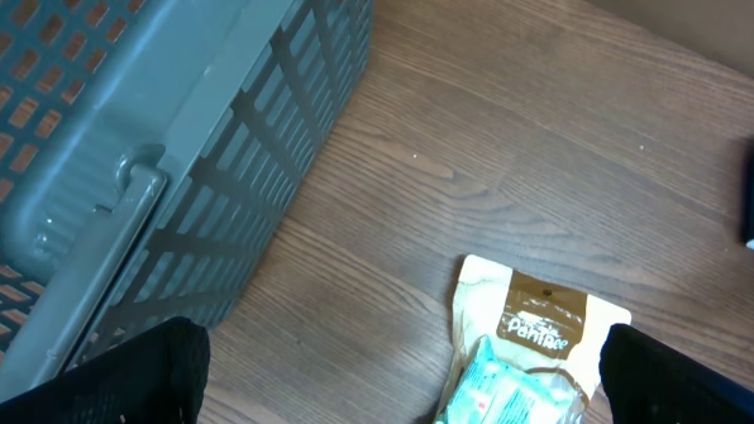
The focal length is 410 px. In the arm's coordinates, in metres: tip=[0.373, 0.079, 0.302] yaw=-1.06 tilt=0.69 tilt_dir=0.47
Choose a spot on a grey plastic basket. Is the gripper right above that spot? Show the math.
Grey plastic basket: at (177, 74)
Where the gripper would land: (388, 305)
Gap right in the picture ≈ -0.223 m
Gap up in the picture ≈ 0.232 m
Picture right, in the arm's axes = (cos(yaw), sin(yaw)) = (cos(-1.06), sin(-1.06)) = (0.489, -0.872)
Picture up, in the arm's axes = (-sin(yaw), cos(yaw)) = (0.872, 0.489)
Move = gap right * picture right + gap up * picture up = -0.223 * (0.489, -0.872) + 0.232 * (0.872, 0.489) = (0.093, 0.308) m
New position = tip + move = (0.373, 0.079) + (0.093, 0.308) = (0.466, 0.387) m
Distance to move = sqrt(0.093^2 + 0.308^2) = 0.322 m
Lined up (within 0.02 m)? 0.322 >= 0.02, so no
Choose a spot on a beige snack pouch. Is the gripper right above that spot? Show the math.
Beige snack pouch: at (540, 324)
Where the gripper would land: (388, 305)
Gap right in the picture ≈ 0.132 m
Gap up in the picture ≈ -0.014 m
Picture right, in the arm's axes = (cos(yaw), sin(yaw)) = (cos(-1.06), sin(-1.06)) = (0.489, -0.872)
Picture up, in the arm's axes = (-sin(yaw), cos(yaw)) = (0.872, 0.489)
Move = gap right * picture right + gap up * picture up = 0.132 * (0.489, -0.872) + (-0.014) * (0.872, 0.489) = (0.052, -0.122) m
New position = tip + move = (0.373, 0.079) + (0.052, -0.122) = (0.425, -0.043) m
Distance to move = sqrt(0.052^2 + (-0.122)^2) = 0.133 m
Lined up (within 0.02 m)? 0.133 >= 0.02, so no
